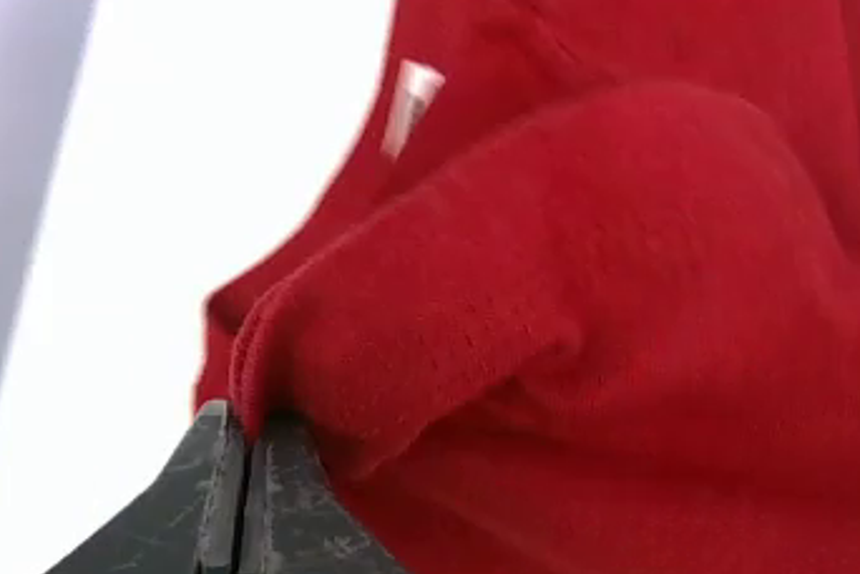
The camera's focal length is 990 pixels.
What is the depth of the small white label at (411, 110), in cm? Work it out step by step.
Actual size ≈ 2.1 cm
Endpoints: (401, 151), (422, 66)
Apparent size = √((422 − 401)² + (151 − 66)²) = 88 px
Distance = focal length × actual size / apparent size = 990 × 2.1 / 88 = 23.6 cm
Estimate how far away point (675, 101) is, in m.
0.173
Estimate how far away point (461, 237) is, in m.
0.156
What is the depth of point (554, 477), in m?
0.180
